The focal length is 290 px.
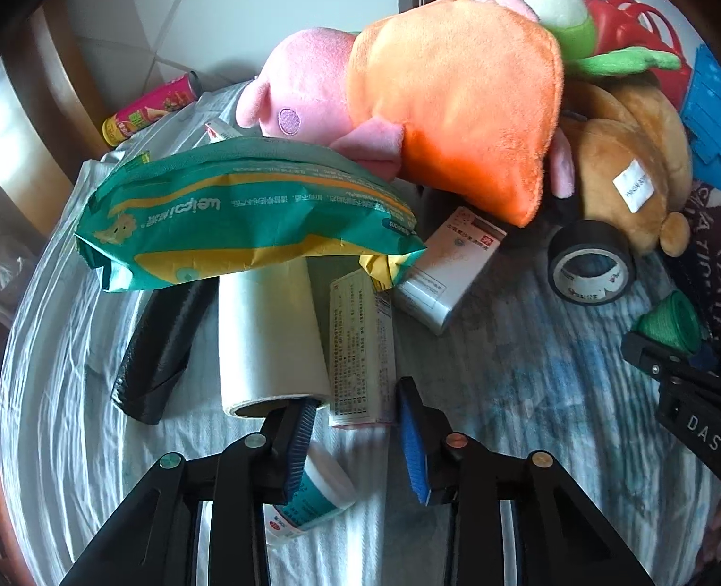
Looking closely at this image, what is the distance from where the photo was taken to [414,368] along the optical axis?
0.449 ft

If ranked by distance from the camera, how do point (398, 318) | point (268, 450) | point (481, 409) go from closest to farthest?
point (268, 450)
point (481, 409)
point (398, 318)

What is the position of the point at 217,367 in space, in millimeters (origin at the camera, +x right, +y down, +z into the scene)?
(-79, 40, 143)

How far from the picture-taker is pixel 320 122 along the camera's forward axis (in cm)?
12.9

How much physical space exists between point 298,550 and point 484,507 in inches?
4.01

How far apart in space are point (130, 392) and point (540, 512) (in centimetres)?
18.0

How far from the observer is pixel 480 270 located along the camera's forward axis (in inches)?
5.08

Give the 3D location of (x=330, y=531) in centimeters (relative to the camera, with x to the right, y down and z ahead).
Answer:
(-1.4, 10.8, 9.9)

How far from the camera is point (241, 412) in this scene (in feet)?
0.322

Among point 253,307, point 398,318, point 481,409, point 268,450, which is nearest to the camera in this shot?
point 268,450

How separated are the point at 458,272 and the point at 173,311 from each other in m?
0.153

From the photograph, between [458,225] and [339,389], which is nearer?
[339,389]

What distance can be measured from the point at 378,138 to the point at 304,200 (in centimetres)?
6.4

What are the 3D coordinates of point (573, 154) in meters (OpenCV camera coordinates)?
(0.118, -0.079, 0.117)

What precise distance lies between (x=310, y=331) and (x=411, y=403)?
4.4 cm

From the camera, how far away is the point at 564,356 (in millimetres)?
131

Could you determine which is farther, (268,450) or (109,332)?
(109,332)

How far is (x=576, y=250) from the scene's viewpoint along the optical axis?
0.385ft

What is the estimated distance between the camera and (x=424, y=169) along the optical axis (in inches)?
4.95

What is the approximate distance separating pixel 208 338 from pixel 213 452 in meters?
0.065

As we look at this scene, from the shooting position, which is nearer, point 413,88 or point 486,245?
point 413,88

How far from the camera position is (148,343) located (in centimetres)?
12.8

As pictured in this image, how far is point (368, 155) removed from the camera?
124 millimetres
